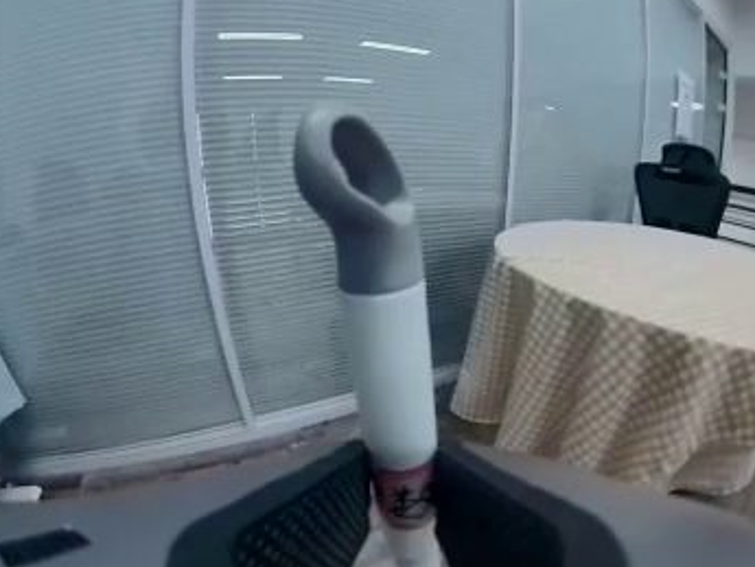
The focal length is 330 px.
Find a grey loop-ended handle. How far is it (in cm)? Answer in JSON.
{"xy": [373, 255], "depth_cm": 7.7}
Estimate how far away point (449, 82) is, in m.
1.02
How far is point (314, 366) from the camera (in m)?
1.13
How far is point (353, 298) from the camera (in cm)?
8.2
